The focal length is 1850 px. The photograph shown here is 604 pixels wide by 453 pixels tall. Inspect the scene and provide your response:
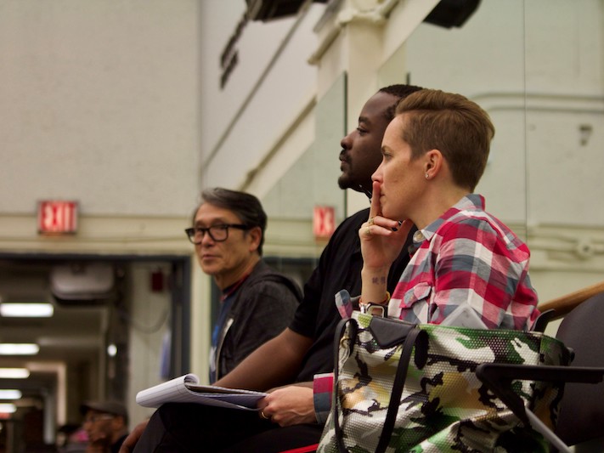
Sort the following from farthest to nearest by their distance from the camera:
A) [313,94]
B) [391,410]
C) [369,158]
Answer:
[313,94]
[369,158]
[391,410]

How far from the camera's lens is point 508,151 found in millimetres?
5062

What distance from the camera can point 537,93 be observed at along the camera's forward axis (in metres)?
5.22

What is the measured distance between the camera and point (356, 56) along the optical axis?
719 cm

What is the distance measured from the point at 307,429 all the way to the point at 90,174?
32.8ft

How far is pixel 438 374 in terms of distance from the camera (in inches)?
99.4

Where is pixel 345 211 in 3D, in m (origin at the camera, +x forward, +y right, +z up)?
(6.92, 0.16, 0.06)

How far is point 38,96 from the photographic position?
13272mm

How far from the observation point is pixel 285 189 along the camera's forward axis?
9368mm

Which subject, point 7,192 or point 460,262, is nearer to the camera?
point 460,262

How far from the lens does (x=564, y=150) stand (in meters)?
5.68

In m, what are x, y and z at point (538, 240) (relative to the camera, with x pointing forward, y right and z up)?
(5.48, 0.70, -0.04)

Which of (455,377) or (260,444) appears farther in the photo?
(260,444)

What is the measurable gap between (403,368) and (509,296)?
1.10 feet

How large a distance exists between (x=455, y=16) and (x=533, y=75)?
480 millimetres

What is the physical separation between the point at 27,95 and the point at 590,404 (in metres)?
10.7

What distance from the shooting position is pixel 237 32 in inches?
467

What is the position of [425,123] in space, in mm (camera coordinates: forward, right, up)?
(3172, 212, 177)

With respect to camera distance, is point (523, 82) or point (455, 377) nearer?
point (455, 377)

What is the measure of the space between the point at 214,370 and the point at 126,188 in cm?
816

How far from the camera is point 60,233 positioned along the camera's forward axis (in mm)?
12845

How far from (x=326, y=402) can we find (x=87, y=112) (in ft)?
33.6

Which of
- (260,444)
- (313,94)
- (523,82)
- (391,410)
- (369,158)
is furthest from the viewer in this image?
(313,94)
